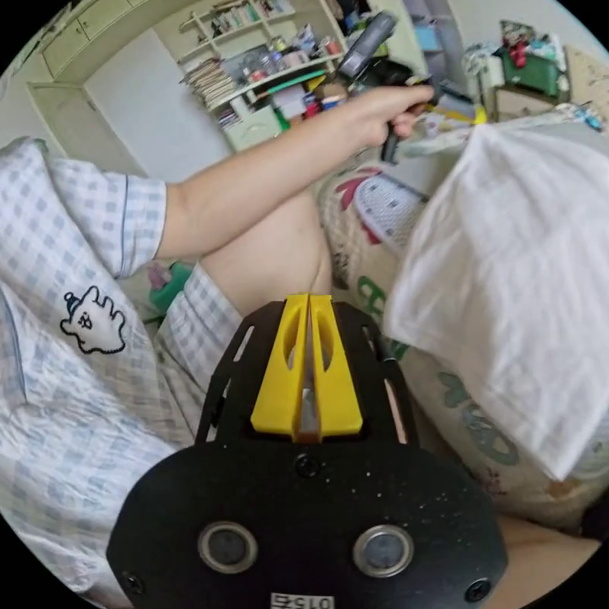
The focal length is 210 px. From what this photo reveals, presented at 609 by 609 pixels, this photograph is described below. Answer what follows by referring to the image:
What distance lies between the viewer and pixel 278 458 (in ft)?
0.152

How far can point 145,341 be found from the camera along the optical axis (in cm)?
26.4

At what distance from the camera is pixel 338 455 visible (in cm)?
4.7

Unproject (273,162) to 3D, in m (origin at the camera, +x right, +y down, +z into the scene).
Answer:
(-0.040, -0.180, 0.237)

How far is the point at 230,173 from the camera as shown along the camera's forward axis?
23.8cm

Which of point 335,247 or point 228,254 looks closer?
point 228,254

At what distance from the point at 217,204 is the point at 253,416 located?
0.270m

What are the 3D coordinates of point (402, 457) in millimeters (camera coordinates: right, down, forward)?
(25, 40, 44)

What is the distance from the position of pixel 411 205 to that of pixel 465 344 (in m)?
0.263

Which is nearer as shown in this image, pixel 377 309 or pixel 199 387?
pixel 199 387

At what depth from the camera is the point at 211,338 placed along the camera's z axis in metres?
0.319

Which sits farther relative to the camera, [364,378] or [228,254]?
[228,254]

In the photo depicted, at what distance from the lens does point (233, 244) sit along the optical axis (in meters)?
0.312

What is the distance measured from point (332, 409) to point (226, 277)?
299mm

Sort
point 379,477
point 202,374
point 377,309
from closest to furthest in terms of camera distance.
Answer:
point 379,477 < point 202,374 < point 377,309

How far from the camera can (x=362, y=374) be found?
2.90 inches

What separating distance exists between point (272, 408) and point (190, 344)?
1.037ft

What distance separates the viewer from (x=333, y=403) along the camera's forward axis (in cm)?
6.5

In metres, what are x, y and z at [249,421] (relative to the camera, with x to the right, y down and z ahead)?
(-0.018, 0.037, 0.062)

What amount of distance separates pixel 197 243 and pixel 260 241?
0.309 feet

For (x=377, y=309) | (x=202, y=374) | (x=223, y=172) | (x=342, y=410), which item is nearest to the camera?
(x=342, y=410)

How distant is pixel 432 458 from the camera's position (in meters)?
0.043

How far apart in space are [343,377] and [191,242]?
11.25 inches
